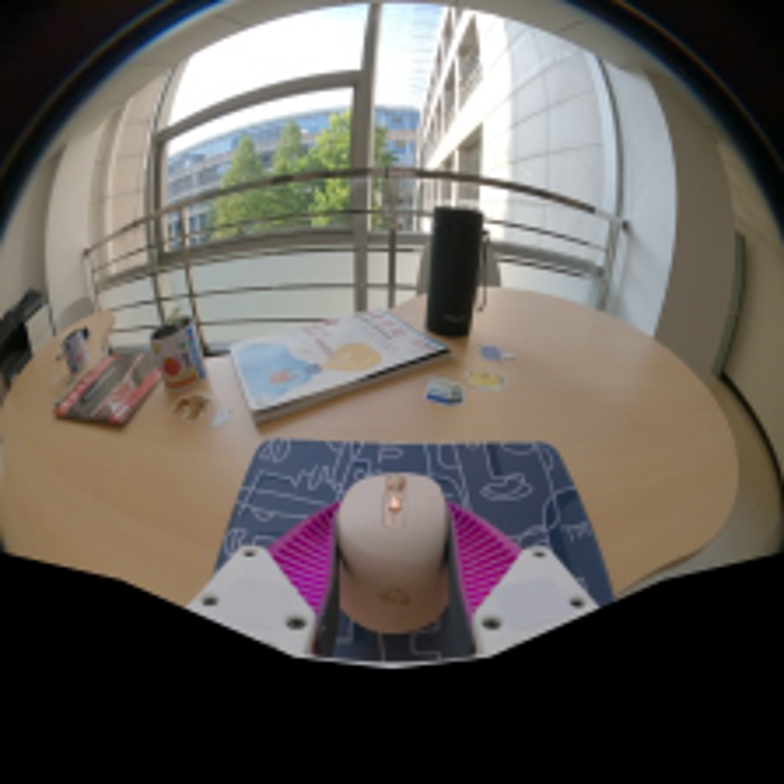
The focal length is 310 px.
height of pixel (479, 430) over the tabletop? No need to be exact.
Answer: 0mm
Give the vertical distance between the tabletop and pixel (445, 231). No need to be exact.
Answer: 172mm
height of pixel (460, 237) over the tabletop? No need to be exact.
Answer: 165mm
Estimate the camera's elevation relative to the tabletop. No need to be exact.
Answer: 215mm
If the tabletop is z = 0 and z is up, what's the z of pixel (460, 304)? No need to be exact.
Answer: 57mm
